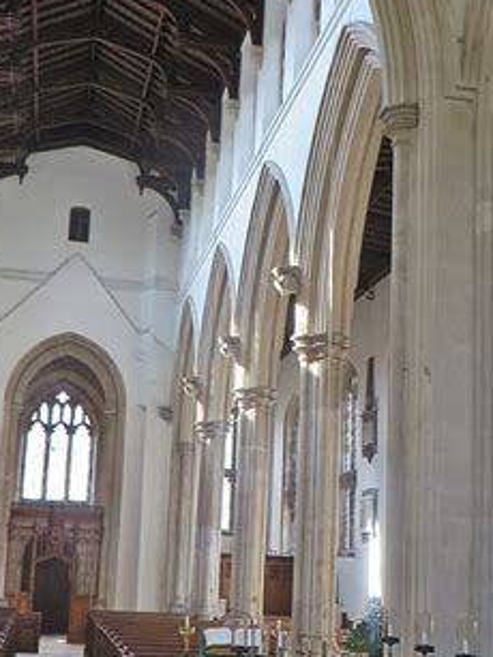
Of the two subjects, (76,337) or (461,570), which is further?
(76,337)

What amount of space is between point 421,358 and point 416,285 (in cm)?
47

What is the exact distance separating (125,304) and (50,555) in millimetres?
5368

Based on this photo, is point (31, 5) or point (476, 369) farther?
point (31, 5)

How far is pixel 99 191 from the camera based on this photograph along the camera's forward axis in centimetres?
2258

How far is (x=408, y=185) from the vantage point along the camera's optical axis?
7.32 metres

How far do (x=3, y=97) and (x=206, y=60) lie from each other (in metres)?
4.11

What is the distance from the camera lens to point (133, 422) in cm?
2162

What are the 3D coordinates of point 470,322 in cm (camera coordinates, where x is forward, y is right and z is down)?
(694, 138, -4)

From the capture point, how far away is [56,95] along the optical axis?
20077mm

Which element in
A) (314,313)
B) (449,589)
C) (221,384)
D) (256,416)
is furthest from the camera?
(221,384)

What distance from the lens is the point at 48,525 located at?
2290 cm

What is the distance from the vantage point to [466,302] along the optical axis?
6961 millimetres

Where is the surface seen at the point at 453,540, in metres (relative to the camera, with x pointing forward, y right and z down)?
(6.56, 1.21, 1.24)

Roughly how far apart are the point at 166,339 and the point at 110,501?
11.1 ft

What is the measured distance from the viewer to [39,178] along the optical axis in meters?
22.4

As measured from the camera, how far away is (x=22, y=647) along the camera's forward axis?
17766mm

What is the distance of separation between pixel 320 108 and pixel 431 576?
6.40 metres

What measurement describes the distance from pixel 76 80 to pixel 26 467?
844cm

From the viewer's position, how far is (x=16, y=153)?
2134cm

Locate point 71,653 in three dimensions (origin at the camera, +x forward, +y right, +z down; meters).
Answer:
(18.50, -2.91, 5.42)

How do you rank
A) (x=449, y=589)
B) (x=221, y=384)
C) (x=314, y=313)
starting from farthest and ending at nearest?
(x=221, y=384), (x=314, y=313), (x=449, y=589)
